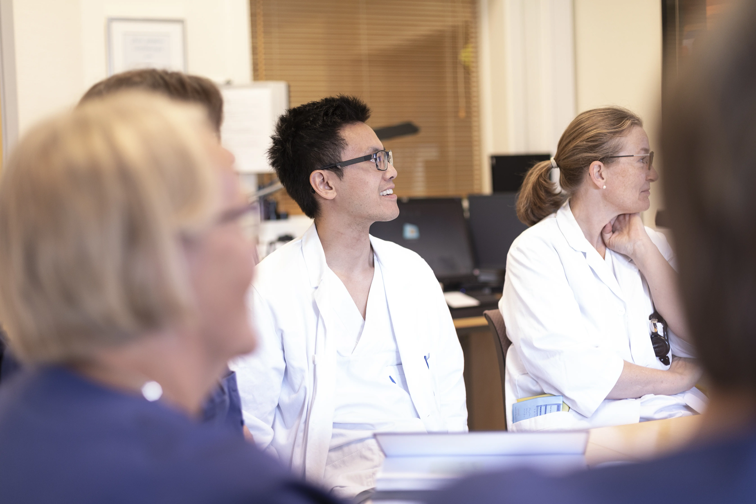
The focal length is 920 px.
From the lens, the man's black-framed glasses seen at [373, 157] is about 2.11 m away.
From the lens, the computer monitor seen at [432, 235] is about 3.08 m away.
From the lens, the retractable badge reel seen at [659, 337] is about 1.98 m away.
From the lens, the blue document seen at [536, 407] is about 1.92 m away.
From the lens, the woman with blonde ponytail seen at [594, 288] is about 1.99 m away.
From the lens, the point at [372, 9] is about 3.75 m away.
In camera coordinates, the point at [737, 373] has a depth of 0.99 m.
